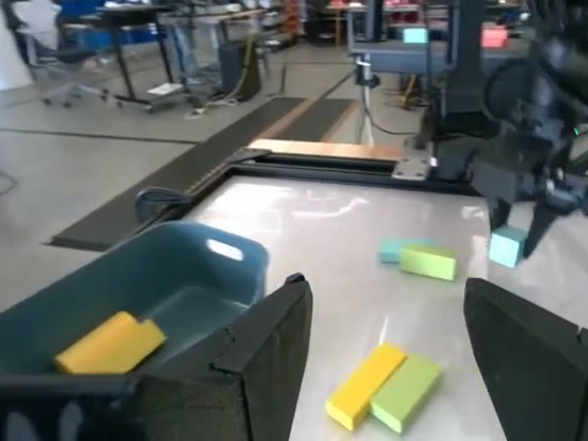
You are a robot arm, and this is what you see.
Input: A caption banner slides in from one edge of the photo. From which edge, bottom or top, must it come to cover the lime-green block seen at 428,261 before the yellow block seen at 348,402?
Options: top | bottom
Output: top
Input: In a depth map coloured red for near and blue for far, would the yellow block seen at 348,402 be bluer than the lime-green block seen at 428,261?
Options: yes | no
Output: no
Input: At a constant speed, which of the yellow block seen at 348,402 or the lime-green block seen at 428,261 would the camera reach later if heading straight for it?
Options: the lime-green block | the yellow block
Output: the lime-green block
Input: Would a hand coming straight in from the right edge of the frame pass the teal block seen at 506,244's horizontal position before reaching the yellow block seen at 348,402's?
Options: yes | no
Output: yes
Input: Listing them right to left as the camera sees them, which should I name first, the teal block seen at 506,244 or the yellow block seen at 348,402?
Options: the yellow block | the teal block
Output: the teal block
